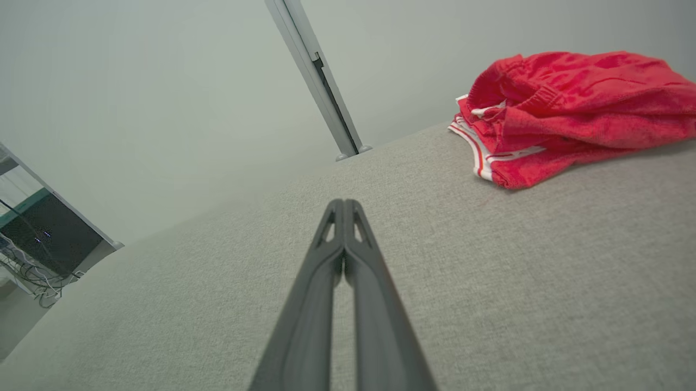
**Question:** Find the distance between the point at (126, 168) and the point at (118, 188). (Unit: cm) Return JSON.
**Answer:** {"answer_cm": 10.7}

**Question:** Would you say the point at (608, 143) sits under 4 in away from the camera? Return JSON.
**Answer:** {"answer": false}

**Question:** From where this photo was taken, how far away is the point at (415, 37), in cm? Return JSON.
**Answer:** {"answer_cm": 58.1}

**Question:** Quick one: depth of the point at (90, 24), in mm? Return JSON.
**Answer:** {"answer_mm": 589}

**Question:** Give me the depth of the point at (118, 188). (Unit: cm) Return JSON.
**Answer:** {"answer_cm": 86.8}

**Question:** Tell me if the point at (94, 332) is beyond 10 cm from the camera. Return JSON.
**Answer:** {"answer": true}

